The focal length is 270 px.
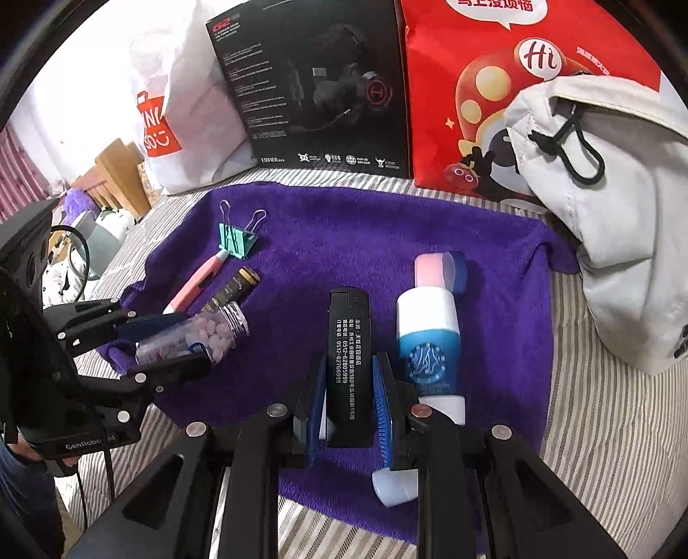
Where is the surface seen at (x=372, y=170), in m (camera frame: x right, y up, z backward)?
(0.025, 0.135, -0.270)

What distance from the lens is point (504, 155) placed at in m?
0.169

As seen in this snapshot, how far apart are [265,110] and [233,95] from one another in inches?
2.08

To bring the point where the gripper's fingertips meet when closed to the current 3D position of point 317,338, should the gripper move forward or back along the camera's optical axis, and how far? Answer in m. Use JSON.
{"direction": "forward", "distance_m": 0.046}

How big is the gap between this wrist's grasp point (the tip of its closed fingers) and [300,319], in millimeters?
69

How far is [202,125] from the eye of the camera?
0.245m

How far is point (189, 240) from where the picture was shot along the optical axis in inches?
9.41

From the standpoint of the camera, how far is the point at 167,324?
152 millimetres

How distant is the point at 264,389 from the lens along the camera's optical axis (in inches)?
6.36

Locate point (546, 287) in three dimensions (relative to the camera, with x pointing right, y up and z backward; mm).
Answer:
(122, 3, -131)

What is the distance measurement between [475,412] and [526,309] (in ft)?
0.237

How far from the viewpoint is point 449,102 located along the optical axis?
0.159 meters

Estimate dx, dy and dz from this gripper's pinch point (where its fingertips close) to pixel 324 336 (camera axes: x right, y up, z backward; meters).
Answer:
(-0.018, 0.007, -0.046)

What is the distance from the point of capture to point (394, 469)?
0.214 ft

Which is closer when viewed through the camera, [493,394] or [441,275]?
[493,394]

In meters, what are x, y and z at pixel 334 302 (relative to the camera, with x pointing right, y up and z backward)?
(-0.007, -0.005, -0.131)

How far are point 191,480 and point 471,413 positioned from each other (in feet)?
0.468

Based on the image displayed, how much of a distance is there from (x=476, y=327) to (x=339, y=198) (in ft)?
0.473

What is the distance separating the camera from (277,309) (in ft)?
0.634

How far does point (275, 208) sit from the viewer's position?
0.775 feet

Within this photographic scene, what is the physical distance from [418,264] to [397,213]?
1.88 inches

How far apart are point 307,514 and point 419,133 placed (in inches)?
12.04

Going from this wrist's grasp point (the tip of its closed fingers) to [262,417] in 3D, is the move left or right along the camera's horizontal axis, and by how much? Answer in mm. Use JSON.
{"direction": "left", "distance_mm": 28}

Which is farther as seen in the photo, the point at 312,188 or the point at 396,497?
the point at 312,188

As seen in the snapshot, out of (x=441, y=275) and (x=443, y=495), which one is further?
(x=441, y=275)

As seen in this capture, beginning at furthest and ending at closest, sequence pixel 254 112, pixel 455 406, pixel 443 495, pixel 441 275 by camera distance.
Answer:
pixel 254 112
pixel 441 275
pixel 455 406
pixel 443 495

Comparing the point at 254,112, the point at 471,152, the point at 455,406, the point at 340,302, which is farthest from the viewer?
the point at 254,112
